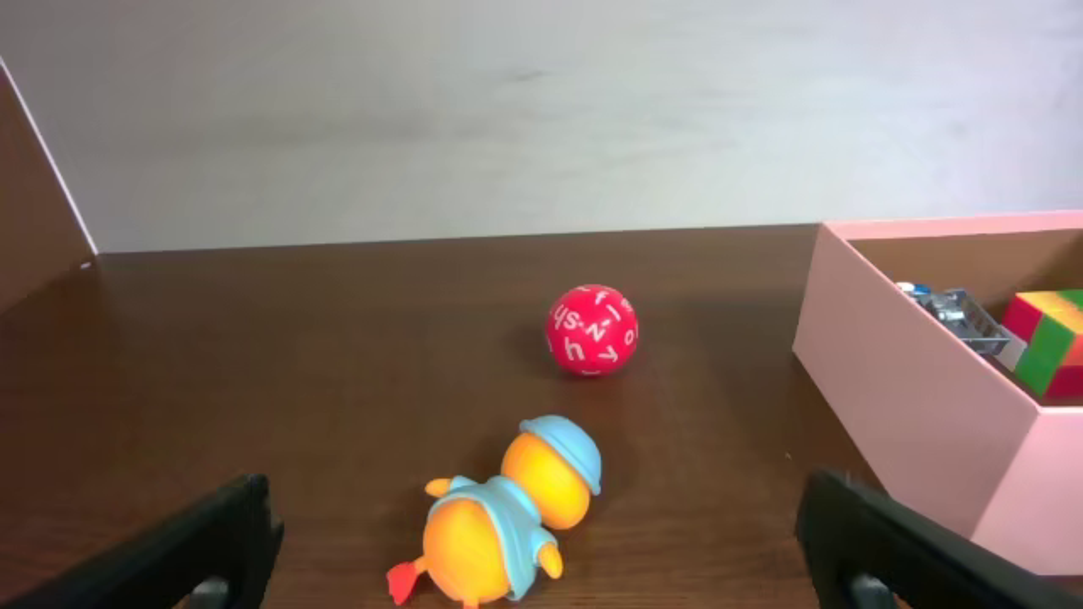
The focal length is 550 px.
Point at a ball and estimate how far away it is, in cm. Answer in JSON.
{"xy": [591, 330], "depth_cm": 36.9}
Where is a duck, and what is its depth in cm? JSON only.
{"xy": [510, 510], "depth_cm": 25.4}
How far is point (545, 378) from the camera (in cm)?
40.7
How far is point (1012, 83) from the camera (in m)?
0.552
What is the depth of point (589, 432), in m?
0.354
